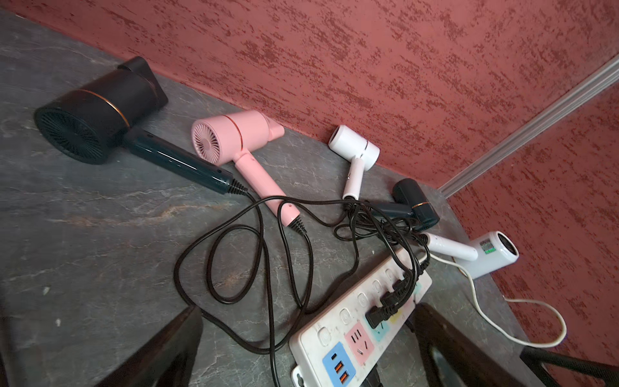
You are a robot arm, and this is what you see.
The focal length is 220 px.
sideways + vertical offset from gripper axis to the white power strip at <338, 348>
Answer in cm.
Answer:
right by 3.6 cm, down by 17.7 cm
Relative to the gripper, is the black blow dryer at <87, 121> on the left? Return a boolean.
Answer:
true
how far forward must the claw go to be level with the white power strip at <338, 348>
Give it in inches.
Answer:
~3.4 in
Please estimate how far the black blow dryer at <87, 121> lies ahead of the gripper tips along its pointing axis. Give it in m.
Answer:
~0.169 m
